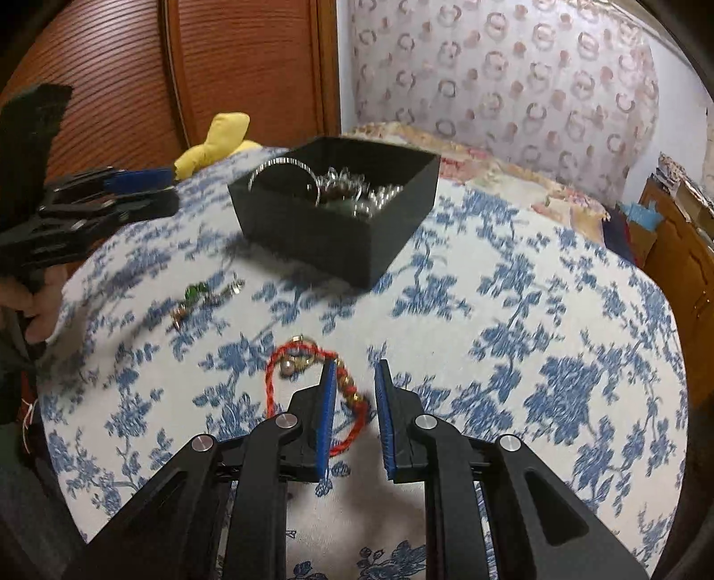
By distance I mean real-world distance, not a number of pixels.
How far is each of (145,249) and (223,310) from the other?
16.8 centimetres

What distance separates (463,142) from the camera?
1.673 meters

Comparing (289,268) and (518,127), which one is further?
(518,127)

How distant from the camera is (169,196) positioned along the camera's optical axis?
5.10 inches

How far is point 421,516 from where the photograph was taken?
0.095 m

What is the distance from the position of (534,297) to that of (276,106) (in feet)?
3.907

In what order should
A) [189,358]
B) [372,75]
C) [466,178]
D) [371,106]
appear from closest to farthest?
[189,358]
[466,178]
[372,75]
[371,106]

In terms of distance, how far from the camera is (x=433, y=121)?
167.2 cm

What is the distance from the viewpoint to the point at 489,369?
0.141 metres

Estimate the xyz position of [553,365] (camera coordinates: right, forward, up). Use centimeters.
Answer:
(12.5, 13.7, -4.1)

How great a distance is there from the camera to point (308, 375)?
0.146 m

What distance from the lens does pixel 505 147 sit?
4.979 ft

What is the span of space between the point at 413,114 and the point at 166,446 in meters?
2.265

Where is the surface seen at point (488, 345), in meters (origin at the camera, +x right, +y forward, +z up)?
(0.080, 0.151, -0.027)

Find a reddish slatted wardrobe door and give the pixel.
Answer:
(250, 67)

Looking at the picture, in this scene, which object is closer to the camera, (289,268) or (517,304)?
(517,304)

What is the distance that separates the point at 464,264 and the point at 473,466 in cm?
16.0

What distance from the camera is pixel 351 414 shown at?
0.131 meters
